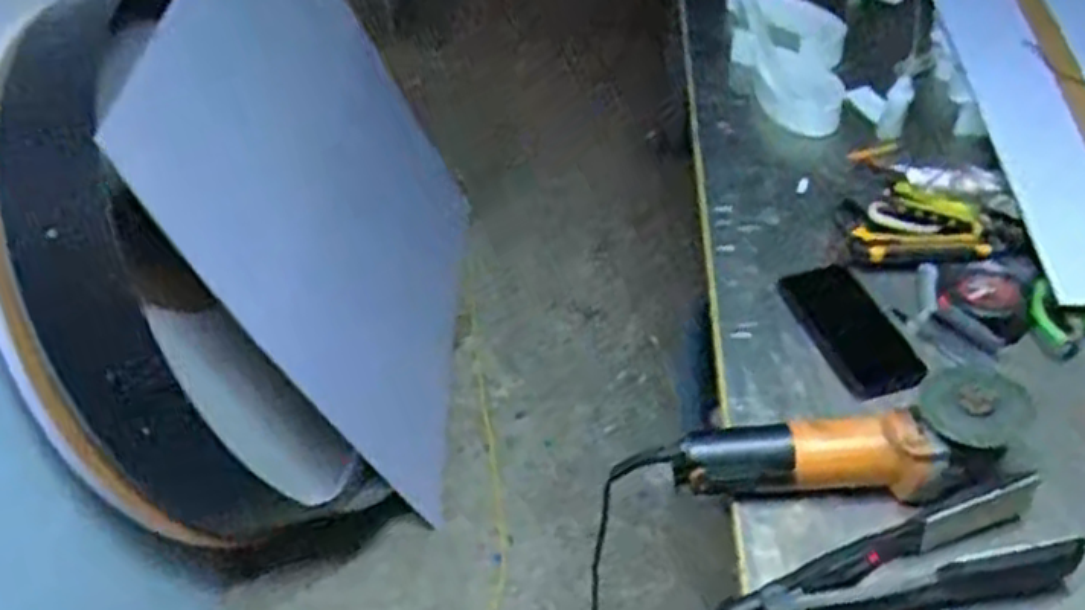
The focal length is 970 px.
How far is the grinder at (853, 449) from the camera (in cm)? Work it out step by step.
Edges: (675, 484), (1028, 395)
Real size across the view ~ 30.6 cm
Size in the image = sqrt((1028 - 675)**2 + (484 - 395)**2) = 364 px
Depth = focal length * real size / size in the image = 970 * 30.6 / 364 = 81.5 cm
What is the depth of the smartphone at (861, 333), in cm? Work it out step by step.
Edges: (806, 270), (897, 391)
Real size across the view ~ 15.6 cm
Size in the image = sqrt((897 - 806)**2 + (391 - 270)**2) = 151 px
Depth = focal length * real size / size in the image = 970 * 15.6 / 151 = 100.2 cm
